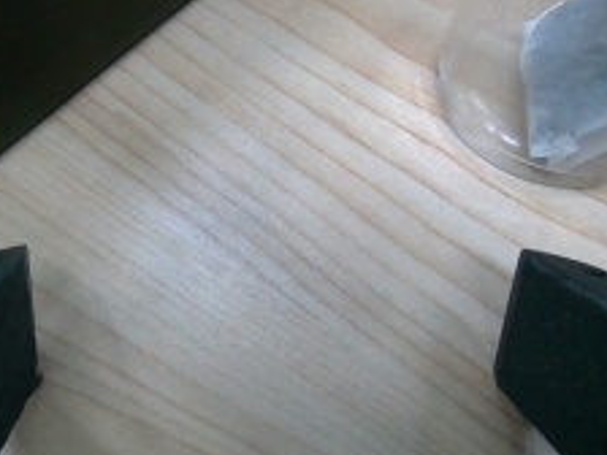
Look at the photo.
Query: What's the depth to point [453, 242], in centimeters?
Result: 11.9 centimetres.
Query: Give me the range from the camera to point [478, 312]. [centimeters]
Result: 11.2 centimetres.
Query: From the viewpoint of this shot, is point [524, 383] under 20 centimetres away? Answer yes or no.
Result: Yes.
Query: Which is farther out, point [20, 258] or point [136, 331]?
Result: Point [136, 331].
